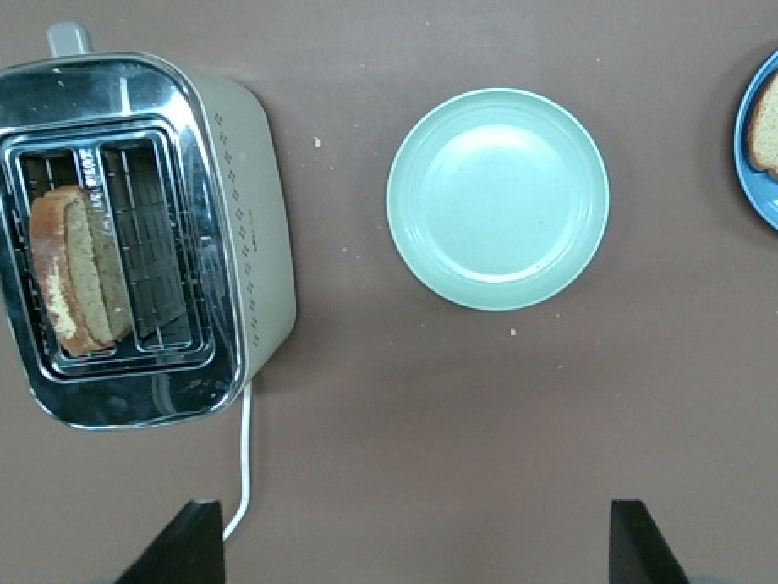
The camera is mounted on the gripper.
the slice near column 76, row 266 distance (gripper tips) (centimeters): 32.6
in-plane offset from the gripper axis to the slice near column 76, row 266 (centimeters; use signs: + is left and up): (22.2, 4.2)
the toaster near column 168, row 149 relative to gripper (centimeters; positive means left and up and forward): (17.6, 11.4, 26.2)
